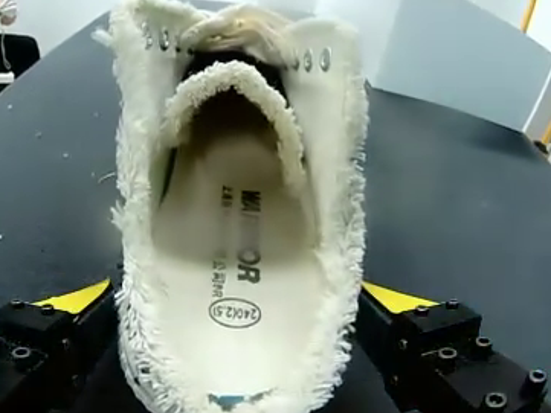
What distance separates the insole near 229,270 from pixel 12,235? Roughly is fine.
About 4 inches.
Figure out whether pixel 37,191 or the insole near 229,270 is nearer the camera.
The insole near 229,270.
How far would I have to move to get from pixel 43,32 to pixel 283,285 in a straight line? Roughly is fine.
About 65 inches.
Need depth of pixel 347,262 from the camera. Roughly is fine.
About 4 inches.
